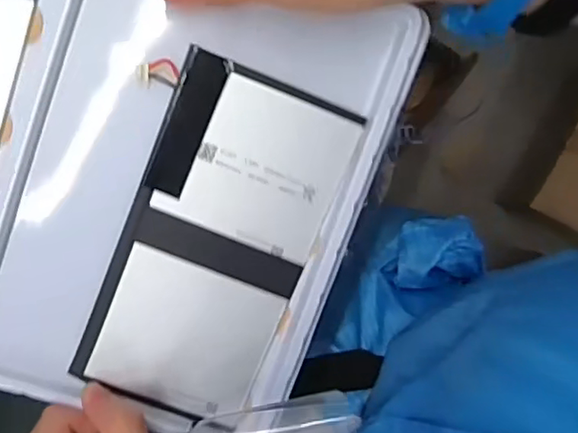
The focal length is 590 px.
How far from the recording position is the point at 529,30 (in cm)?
31.5

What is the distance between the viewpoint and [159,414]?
296mm

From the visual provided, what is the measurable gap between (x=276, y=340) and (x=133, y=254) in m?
0.085

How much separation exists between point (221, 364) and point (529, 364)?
0.142 m

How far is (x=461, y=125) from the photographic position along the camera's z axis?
110.0 centimetres

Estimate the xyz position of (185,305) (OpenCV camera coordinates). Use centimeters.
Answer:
(-5.3, 4.5, 29.5)

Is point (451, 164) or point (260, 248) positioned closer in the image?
point (260, 248)

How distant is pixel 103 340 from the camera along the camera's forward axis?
0.286 metres

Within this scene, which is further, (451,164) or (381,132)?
(451,164)

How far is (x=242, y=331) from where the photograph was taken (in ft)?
0.990

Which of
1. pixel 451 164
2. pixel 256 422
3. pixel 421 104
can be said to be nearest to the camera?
pixel 256 422

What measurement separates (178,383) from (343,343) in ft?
0.689

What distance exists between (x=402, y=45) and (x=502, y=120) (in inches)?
33.20

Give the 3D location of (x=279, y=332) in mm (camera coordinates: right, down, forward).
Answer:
(-5, 60, 304)

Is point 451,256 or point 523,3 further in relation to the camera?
point 451,256

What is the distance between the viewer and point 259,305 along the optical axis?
0.301 m

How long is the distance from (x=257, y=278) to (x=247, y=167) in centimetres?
5.7

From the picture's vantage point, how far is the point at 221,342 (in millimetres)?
301

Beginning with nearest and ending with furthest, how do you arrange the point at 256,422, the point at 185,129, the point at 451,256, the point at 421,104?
the point at 185,129, the point at 256,422, the point at 451,256, the point at 421,104

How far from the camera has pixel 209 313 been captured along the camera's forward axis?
0.979 ft

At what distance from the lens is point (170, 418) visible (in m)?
0.297

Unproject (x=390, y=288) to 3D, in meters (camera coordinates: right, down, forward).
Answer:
(0.081, 0.059, 0.496)

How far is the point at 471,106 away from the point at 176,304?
2.960ft
